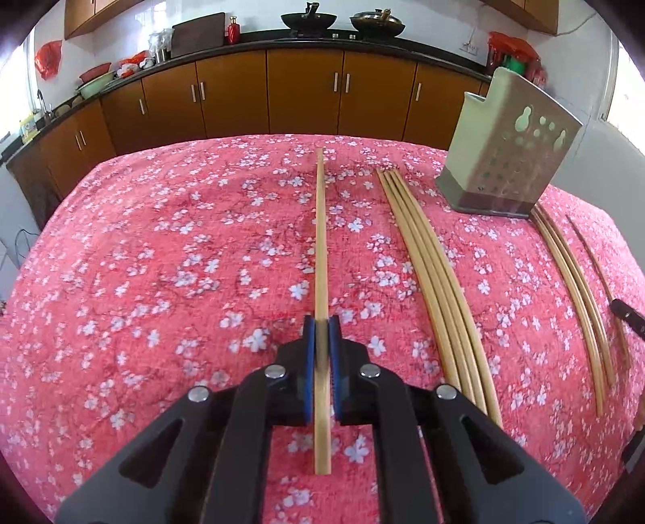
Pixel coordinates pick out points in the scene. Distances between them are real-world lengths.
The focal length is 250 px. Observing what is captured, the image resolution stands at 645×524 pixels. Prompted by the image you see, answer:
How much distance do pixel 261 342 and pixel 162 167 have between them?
24.3 cm

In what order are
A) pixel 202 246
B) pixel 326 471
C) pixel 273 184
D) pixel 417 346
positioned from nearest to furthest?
1. pixel 326 471
2. pixel 417 346
3. pixel 202 246
4. pixel 273 184

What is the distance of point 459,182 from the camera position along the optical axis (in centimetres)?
19.5

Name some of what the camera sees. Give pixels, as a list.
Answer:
- dark countertop (322, 42)
- cutting board (198, 34)

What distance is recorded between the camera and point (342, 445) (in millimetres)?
91

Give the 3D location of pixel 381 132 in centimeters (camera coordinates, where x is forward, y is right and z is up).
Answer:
(122.0, 33.4, 72.6)

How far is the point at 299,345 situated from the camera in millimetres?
92

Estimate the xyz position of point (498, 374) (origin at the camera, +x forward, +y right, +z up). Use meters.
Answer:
(0.109, 0.107, -0.067)

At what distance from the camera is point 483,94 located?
935 mm

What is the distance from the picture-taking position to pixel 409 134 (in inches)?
47.80

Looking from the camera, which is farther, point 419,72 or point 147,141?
point 147,141

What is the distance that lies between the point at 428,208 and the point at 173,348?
21.6 cm

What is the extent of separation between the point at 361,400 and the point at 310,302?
0.253ft

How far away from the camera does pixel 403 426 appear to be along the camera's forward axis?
0.164 feet

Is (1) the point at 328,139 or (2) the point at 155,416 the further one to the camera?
(1) the point at 328,139

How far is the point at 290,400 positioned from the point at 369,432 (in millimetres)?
58

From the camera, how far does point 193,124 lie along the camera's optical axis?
111.3 centimetres

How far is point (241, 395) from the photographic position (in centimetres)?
6.1
